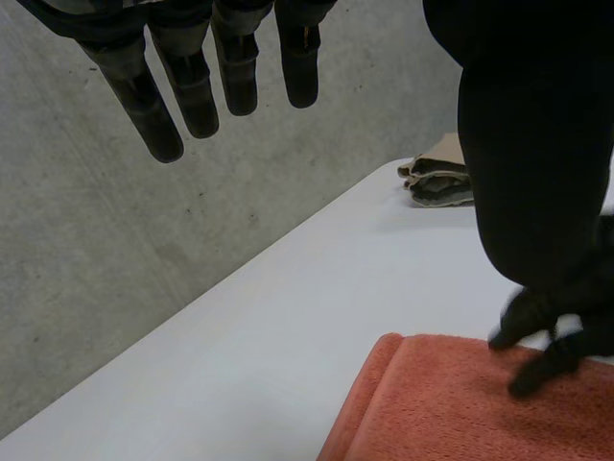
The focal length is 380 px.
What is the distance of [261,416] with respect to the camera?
0.378 m

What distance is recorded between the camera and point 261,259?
76.3 cm

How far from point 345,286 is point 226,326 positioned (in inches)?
7.58

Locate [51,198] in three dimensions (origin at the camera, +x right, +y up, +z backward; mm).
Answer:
(-395, 55, -575)

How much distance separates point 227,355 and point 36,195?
38.0 centimetres

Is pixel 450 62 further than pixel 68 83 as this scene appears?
Yes

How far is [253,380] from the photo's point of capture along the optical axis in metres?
0.431

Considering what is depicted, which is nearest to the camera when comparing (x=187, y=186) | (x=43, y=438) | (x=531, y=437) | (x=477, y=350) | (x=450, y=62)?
(x=531, y=437)

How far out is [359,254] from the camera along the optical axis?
59.8 cm

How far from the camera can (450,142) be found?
26.93 inches

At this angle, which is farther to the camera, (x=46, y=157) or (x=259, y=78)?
(x=259, y=78)

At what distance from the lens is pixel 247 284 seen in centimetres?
68.0

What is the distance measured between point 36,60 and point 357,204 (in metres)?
0.606

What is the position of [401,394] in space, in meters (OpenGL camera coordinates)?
(0.078, -0.133, -0.312)

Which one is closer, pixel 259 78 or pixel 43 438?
pixel 43 438

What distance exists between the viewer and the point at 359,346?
411 mm

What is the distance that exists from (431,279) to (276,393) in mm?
227

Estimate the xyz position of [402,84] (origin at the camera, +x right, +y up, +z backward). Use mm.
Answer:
(263, 415, -1046)

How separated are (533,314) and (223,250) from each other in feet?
1.972

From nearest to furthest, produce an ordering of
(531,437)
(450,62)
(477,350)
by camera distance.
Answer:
(531,437) < (477,350) < (450,62)

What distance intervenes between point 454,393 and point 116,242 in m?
0.565

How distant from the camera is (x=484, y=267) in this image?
0.446 m

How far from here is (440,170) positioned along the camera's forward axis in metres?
0.622
